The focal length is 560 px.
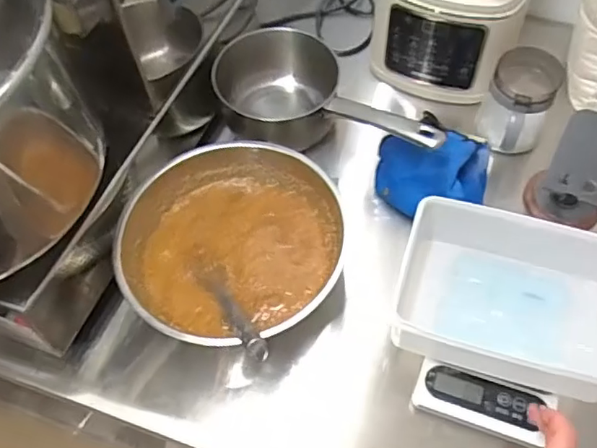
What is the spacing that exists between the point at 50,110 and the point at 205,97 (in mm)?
286

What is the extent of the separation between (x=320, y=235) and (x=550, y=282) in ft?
0.804

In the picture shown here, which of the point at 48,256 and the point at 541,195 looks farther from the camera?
the point at 541,195

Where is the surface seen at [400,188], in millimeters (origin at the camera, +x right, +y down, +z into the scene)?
(121, -42, 662)

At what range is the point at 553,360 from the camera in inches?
21.86

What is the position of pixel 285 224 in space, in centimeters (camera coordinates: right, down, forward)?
(-1.4, 0.0, 63.9)

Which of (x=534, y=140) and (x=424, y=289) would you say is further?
(x=534, y=140)

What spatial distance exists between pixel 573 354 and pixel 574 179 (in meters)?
0.195

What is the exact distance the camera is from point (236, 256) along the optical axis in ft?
2.023

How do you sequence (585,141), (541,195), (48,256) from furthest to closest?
(541,195) > (585,141) > (48,256)

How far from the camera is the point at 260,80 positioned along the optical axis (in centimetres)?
77.8

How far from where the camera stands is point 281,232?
631 millimetres

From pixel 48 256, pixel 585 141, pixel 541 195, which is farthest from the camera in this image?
pixel 541 195

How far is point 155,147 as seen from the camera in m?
0.821

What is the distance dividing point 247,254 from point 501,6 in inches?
16.25

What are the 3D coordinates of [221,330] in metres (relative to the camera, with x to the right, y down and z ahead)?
(-0.078, 0.108, 0.577)

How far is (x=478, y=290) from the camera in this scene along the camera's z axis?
57.4cm

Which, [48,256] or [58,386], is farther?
[58,386]

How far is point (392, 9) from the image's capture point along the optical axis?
2.253 ft

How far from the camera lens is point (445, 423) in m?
0.555

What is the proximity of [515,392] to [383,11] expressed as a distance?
0.475m

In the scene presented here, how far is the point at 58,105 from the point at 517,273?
46.3cm

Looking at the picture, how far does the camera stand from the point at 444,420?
556 millimetres
